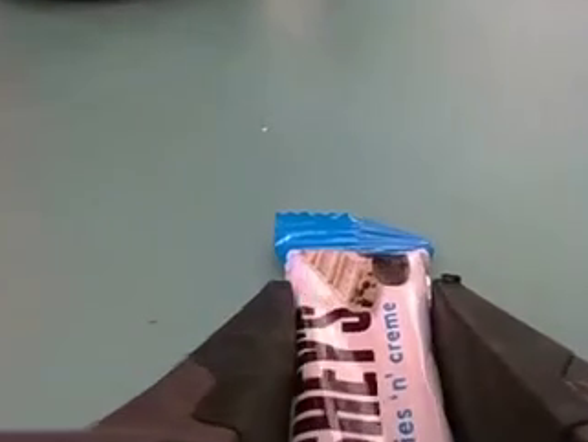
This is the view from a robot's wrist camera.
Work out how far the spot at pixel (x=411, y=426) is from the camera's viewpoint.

The depth is 8.7 cm.

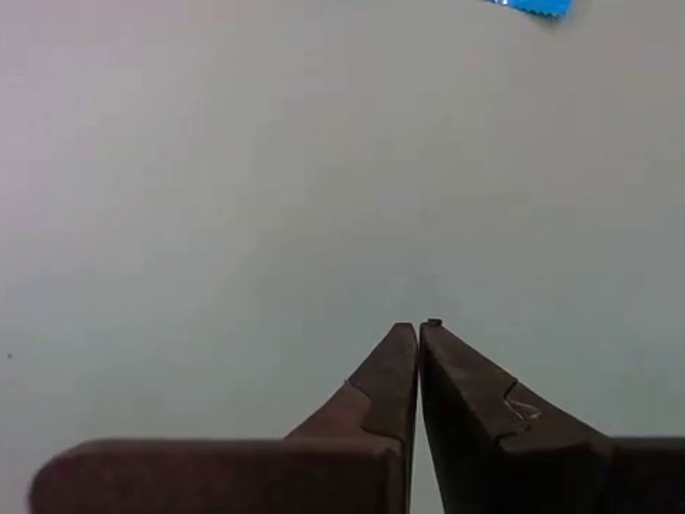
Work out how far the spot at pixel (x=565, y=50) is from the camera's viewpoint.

The depth is 15.5 cm.

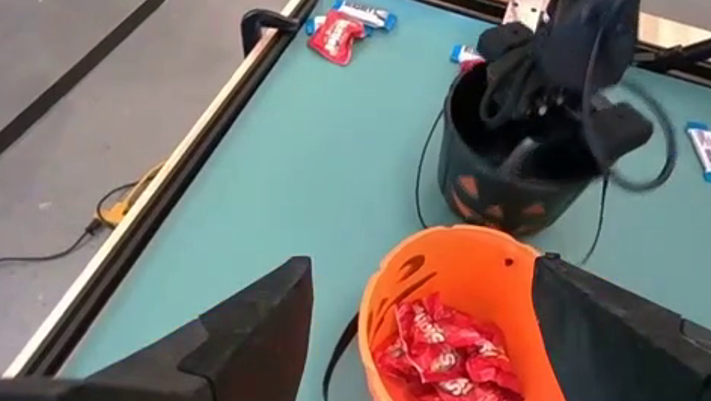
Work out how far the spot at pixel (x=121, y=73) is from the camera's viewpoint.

The depth is 192.0 cm.

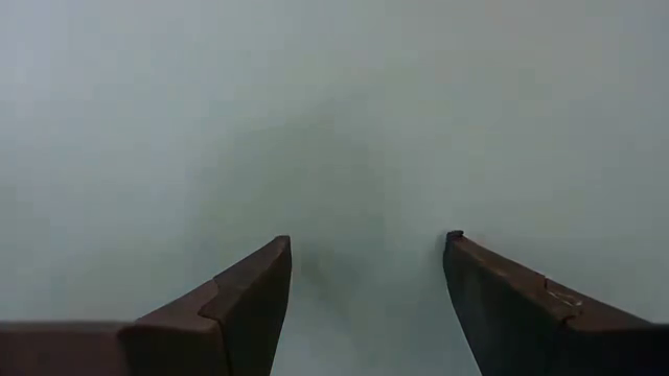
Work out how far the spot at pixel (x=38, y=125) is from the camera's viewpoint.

The depth is 12.0 cm.

